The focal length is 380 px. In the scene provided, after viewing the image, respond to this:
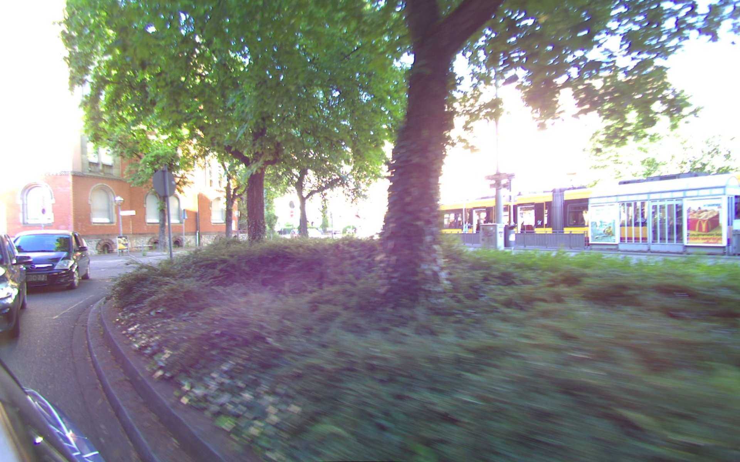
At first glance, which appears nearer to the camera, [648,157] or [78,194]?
[78,194]

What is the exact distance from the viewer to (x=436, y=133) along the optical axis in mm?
4313

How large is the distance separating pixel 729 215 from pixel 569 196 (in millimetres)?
8192

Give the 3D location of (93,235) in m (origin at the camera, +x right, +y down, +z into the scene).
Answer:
(-18.28, 0.35, 25.93)

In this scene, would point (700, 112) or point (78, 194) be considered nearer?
point (700, 112)

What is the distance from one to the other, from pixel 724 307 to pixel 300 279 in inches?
202

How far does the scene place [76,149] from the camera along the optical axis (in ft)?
81.5

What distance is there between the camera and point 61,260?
9957 millimetres

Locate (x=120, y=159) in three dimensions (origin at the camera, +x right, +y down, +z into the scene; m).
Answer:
(-17.79, -4.98, 28.08)

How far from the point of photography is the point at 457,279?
483 centimetres

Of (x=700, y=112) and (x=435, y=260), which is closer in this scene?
(x=435, y=260)

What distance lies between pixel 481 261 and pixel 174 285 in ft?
15.7

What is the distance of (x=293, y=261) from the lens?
7.66m

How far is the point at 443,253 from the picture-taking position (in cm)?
440

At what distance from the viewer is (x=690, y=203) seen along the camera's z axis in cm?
1524

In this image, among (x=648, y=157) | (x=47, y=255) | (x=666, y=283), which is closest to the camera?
(x=666, y=283)

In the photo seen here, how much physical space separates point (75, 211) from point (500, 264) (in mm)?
27977

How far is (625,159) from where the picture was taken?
35121mm

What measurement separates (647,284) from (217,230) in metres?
36.8

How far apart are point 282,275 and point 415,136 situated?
4.37 meters

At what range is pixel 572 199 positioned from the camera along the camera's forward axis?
22020 millimetres

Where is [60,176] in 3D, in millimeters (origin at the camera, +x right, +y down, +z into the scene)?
(-19332, -3267, 24489)

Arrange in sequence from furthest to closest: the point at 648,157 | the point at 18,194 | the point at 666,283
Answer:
the point at 648,157
the point at 18,194
the point at 666,283
